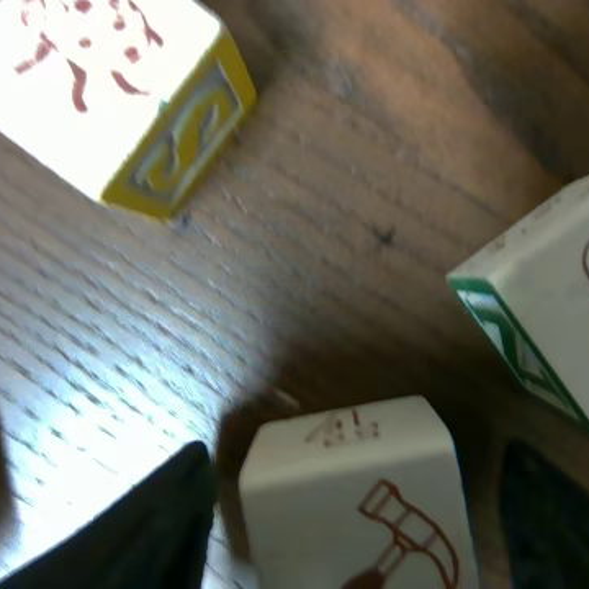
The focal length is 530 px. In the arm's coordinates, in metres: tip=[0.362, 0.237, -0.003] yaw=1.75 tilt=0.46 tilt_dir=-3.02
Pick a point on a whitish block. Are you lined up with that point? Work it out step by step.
Whitish block: at (349, 476)
Going straight down, the gripper lands at: (345, 487)
Offset right in the picture ≈ 0.001 m
Offset up in the picture ≈ 0.009 m
Picture right, in the arm's axes = (cos(yaw), sin(yaw)) = (cos(1.75), sin(1.75)) = (-0.178, 0.984)
Picture up, in the arm's axes = (-sin(yaw), cos(yaw)) = (-0.984, -0.178)
Move = offset right · picture right + offset up · picture up = 0.001 · (-0.178, 0.984) + 0.009 · (-0.984, -0.178) = (-0.009, -0.001) m
Goal = tip + move = (0.362, 0.237) + (-0.009, -0.001) = (0.353, 0.236) m
Distance to move = √((-0.009)² + (-0.001)²) = 0.009 m
Lined up (within 0.02 m)? 0.009 < 0.02, so yes
